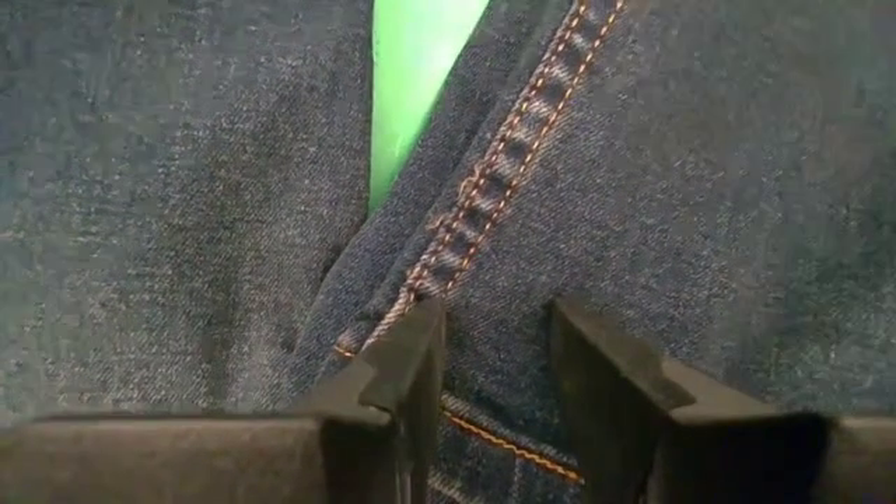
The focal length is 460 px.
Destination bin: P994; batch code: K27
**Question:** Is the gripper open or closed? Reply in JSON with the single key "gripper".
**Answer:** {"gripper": "open"}

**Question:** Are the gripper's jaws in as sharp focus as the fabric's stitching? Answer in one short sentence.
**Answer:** No, the jaws look blurrier than the stitching.

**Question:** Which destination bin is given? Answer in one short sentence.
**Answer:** The destination bin is P994.

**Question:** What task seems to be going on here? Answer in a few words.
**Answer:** Handling a denim garment, perhaps to grasp it.

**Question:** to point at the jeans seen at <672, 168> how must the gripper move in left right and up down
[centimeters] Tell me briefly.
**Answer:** Slide 5.2 centimetres right and 3.3 centimetres up.

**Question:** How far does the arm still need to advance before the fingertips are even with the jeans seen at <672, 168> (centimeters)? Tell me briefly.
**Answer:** 3.2 centimetres.

